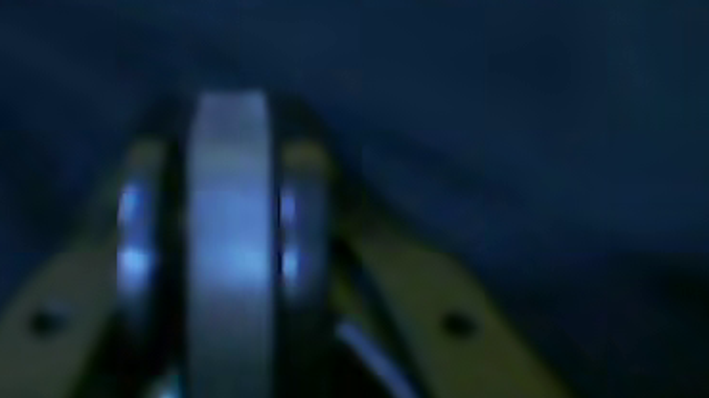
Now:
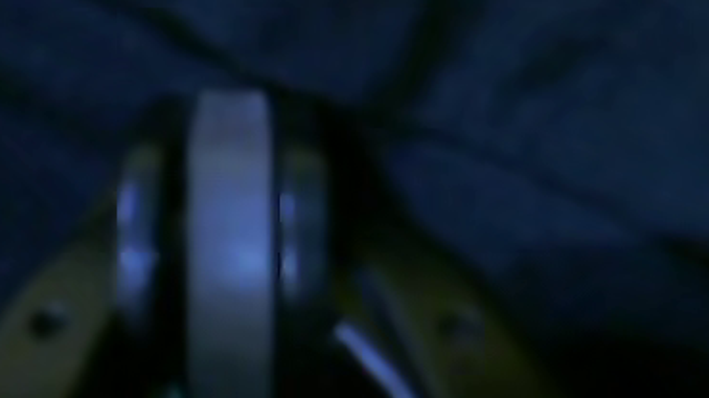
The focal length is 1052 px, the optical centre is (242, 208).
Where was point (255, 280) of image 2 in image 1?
moved
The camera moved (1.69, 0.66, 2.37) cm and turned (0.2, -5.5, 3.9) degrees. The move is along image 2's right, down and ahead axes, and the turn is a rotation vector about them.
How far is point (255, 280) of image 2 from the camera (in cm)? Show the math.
In image 1: it moved, so can't triangulate
Estimated depth ≈ 9.4 cm
